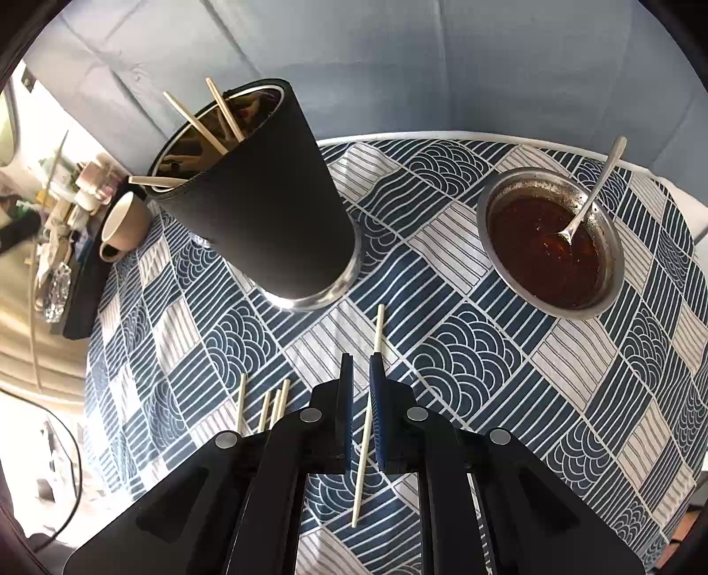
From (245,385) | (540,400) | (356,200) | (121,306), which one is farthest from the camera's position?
(121,306)

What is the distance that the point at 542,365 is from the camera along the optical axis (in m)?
0.178

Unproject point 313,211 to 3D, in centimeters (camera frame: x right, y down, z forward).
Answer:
(-2.6, -5.3, 16.9)

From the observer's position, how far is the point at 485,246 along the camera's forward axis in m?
0.183

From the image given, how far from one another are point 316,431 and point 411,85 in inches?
12.30

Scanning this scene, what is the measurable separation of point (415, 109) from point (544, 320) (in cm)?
26.0

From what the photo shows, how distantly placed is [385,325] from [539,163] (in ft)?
0.872

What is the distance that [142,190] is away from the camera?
42.9 cm

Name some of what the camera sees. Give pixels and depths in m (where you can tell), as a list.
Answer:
- beige mug (126, 221): 0.317 m
- spoon (593, 194)

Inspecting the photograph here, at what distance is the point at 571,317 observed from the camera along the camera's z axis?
14.7 cm

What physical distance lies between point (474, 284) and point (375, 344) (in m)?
0.099

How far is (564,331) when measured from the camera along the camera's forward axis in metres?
0.181

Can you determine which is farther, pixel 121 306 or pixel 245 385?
pixel 121 306

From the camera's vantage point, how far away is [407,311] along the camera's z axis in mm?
223

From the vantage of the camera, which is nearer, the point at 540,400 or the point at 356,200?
the point at 540,400

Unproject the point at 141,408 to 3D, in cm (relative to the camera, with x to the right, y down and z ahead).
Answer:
(-27.7, 14.9, 25.2)

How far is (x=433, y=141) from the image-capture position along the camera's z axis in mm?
284

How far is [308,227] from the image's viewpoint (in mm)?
172
